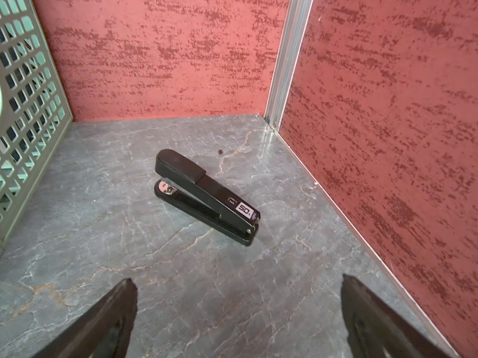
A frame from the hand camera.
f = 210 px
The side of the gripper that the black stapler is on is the left.
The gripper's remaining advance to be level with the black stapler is 150 mm.
